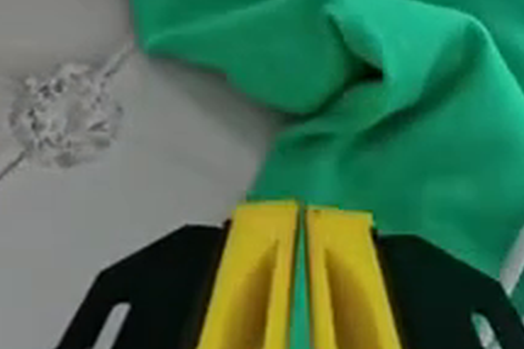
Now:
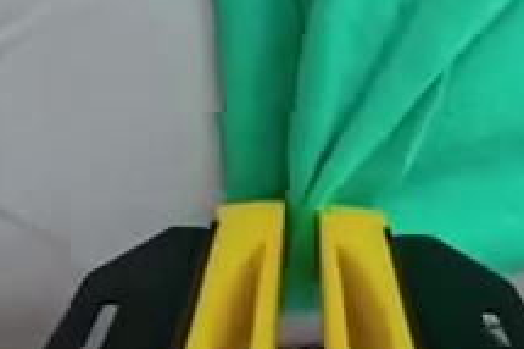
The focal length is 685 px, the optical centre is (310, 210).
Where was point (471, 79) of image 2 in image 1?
out of view
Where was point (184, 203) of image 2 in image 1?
out of view
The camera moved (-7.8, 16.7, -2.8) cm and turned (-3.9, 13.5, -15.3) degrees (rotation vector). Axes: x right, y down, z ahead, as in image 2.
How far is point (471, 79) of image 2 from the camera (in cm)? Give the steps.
In image 1: out of view, so can't triangulate
Depth by eye ≈ 23.1 cm
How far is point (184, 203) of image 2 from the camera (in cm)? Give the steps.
In image 1: out of view, so can't triangulate
Depth by eye ≈ 19.2 cm
